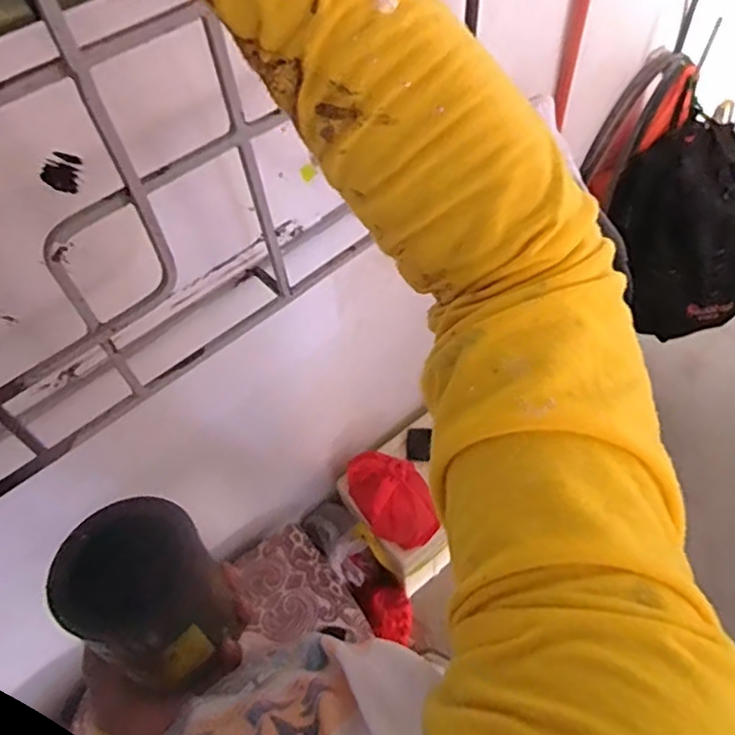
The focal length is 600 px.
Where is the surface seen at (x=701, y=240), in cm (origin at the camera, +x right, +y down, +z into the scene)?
(74.2, -28.3, 132.3)

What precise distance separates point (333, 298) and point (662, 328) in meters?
0.943

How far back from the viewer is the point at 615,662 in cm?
15.8

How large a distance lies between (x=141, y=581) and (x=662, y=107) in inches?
52.40

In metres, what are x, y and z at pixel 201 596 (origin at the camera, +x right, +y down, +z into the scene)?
(-0.124, 0.171, 0.444)

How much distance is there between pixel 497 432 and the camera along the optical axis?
0.684ft

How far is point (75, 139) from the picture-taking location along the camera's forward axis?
0.560m

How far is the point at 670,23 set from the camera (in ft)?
3.870

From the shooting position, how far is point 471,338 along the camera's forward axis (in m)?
0.226

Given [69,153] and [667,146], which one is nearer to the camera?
[69,153]

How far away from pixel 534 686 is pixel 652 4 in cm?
130.6

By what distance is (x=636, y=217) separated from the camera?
136.7cm

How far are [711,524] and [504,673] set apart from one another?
2.060 m

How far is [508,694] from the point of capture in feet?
0.545

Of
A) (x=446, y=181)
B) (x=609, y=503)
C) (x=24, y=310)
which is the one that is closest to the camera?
(x=609, y=503)

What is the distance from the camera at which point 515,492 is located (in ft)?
0.642

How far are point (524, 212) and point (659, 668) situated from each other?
15.7 cm

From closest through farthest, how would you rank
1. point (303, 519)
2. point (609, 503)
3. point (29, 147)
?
point (609, 503), point (29, 147), point (303, 519)

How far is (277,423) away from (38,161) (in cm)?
65.1

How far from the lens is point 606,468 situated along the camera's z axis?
0.199m

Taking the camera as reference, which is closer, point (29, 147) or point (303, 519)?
point (29, 147)

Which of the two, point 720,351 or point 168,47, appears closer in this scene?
point 168,47

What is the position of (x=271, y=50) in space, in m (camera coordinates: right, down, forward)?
(-0.035, -0.117, 0.220)
